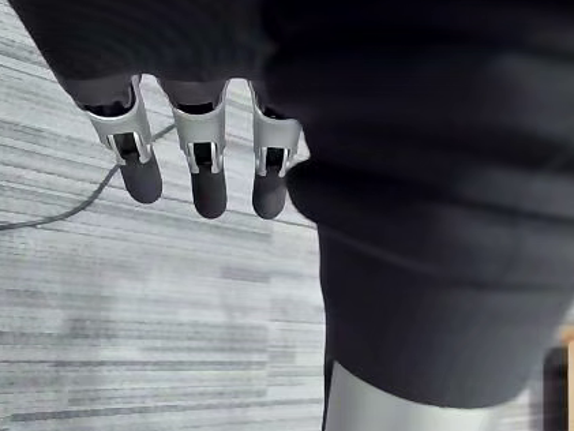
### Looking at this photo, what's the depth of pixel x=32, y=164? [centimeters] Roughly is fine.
62 centimeters

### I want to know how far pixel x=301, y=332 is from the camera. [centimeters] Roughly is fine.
82 centimeters

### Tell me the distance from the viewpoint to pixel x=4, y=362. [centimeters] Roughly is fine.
54 centimeters

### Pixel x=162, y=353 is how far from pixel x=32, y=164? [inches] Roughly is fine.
14 inches

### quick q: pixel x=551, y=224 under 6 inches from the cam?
yes

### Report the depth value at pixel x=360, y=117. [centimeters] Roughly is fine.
6 centimeters

